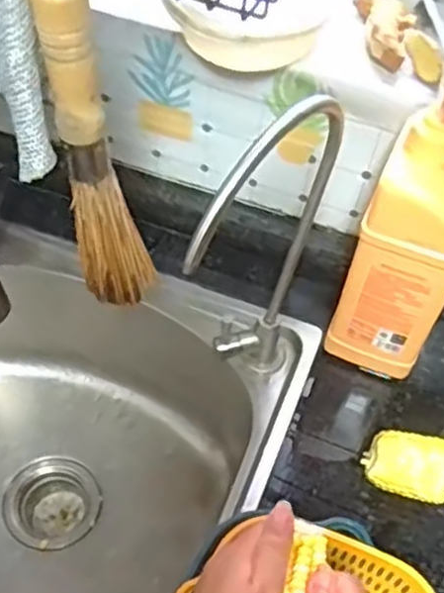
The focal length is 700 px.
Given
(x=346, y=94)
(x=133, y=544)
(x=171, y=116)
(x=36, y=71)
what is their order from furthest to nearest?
1. (x=133, y=544)
2. (x=171, y=116)
3. (x=346, y=94)
4. (x=36, y=71)

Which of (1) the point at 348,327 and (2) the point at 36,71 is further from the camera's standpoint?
(1) the point at 348,327

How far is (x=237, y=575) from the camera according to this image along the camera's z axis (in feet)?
1.289

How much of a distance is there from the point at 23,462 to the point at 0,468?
27mm

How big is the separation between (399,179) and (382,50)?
118mm

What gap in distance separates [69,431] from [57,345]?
0.475ft

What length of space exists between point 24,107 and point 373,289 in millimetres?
309

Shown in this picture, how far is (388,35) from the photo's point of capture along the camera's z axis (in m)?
0.575

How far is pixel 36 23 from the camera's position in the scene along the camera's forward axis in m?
0.391

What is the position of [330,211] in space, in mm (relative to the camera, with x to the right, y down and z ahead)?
(101, -76, 685)

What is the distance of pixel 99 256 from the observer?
1.713ft

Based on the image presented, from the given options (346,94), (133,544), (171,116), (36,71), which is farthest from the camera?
(133,544)

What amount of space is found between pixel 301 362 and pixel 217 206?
31.4 centimetres

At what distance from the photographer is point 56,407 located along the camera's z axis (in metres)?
0.846

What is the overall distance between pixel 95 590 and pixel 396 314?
422 mm

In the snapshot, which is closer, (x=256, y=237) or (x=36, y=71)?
(x=36, y=71)

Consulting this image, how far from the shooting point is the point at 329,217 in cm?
69.0

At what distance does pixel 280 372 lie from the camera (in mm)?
683

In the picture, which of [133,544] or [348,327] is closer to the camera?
[348,327]

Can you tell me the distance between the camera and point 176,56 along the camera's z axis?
62.2 centimetres

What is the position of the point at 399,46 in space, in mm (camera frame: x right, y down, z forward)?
(132, -184, 572)

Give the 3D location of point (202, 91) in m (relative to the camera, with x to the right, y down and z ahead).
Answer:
(-0.018, -0.171, 0.640)

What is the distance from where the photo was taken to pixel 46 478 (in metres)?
0.785
